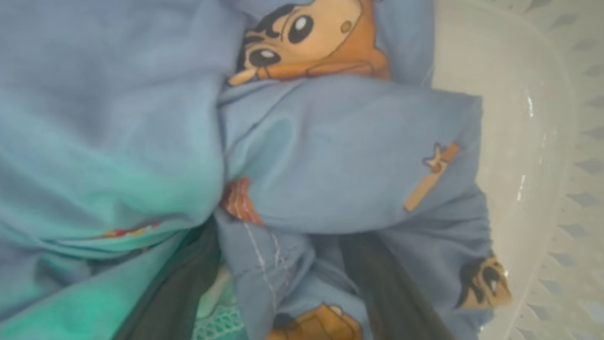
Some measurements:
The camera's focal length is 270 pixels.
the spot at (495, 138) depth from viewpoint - 8.3 centimetres
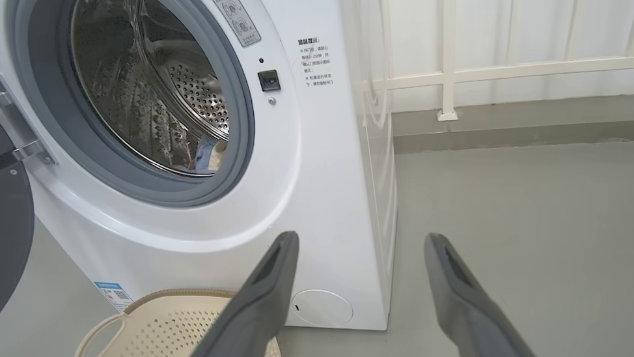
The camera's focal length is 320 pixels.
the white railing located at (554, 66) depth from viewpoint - 86.3 centimetres
